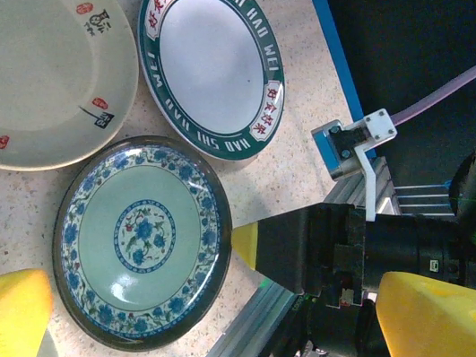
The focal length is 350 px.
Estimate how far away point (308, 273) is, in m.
0.235
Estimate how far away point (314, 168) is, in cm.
43.9
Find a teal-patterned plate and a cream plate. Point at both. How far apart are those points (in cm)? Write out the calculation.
Teal-patterned plate: at (141, 245), depth: about 25.9 cm
Cream plate: at (30, 63), depth: about 22.1 cm
Offset across the image: about 14.0 cm
Depth offset = 25.9 - 22.1 = 3.8 cm
Total distance = sqrt(offset across the image^2 + depth offset^2) = sqrt(14.0^2 + 3.8^2) = 14.5 cm
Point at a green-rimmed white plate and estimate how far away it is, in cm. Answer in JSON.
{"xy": [211, 59], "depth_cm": 32.8}
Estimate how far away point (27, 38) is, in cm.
22.2
